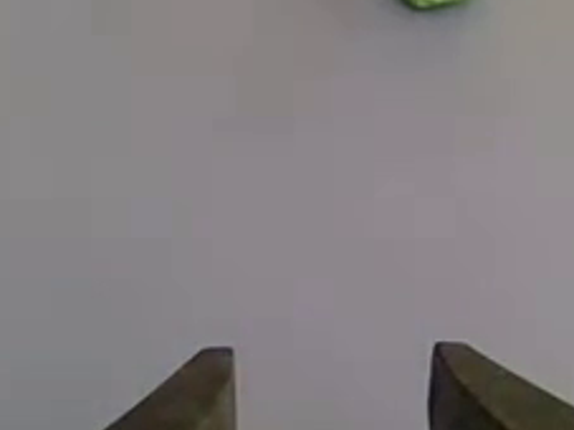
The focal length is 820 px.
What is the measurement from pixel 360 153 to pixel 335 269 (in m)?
0.032

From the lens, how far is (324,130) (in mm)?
196

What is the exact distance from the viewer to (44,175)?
185 millimetres

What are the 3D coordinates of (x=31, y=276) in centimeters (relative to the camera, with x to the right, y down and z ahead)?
(-5.4, 1.3, 17.2)

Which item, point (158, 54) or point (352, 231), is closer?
point (352, 231)

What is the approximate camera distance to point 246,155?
0.627 ft

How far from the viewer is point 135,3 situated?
21.5 cm

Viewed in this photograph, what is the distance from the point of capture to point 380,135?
0.643 ft

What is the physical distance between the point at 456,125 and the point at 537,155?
2.0cm

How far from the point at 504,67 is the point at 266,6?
0.063m

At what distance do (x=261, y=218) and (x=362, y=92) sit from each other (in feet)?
0.144

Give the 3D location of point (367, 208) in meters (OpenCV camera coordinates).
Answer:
(0.018, -0.001, 0.185)

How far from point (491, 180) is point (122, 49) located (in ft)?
0.313

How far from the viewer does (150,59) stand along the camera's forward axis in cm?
20.5

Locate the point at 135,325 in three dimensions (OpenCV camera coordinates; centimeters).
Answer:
(-3.1, 2.3, 16.7)

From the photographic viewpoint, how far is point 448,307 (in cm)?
17.3

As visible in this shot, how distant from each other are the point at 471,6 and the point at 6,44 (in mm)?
120

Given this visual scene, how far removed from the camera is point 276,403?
0.160 metres

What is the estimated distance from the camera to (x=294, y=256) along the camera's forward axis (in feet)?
0.581
